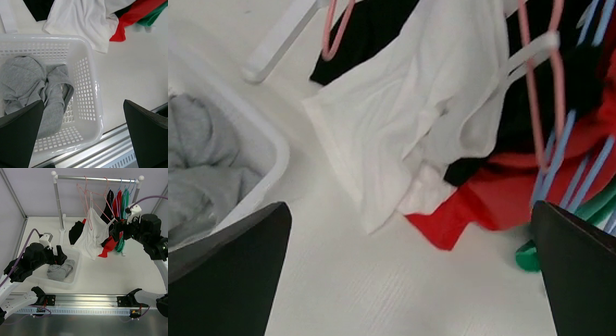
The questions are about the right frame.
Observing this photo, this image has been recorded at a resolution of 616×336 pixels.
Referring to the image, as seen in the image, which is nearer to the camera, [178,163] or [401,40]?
[178,163]

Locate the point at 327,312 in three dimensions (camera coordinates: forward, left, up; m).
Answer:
(0.516, 0.077, -0.174)

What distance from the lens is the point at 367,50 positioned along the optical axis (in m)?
0.594

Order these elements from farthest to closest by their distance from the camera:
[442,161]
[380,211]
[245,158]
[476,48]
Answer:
1. [245,158]
2. [380,211]
3. [442,161]
4. [476,48]

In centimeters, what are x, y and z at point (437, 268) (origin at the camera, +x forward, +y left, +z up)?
(52.1, -5.6, -12.4)

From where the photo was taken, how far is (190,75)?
54.9 cm

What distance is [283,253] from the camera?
150 millimetres

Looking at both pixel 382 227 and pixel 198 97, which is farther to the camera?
pixel 198 97

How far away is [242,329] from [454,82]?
41.6 cm

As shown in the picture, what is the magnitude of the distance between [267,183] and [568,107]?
1.101 feet

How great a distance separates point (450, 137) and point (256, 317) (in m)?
0.306

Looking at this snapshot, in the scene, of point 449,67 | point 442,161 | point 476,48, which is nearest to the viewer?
point 476,48

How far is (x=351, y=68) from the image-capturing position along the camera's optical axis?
22.84 inches

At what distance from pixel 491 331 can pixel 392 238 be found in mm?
161

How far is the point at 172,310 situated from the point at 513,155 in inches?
12.70

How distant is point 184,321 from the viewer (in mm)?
87

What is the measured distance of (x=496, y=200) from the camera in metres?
0.417

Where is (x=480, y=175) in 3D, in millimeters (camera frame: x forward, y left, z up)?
(439, -93, -8)

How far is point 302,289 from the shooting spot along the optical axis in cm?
52.7

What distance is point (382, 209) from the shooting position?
0.534 m

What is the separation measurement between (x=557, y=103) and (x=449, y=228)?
321 millimetres

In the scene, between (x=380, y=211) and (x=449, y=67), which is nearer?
(x=449, y=67)

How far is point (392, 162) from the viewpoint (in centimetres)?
52.8
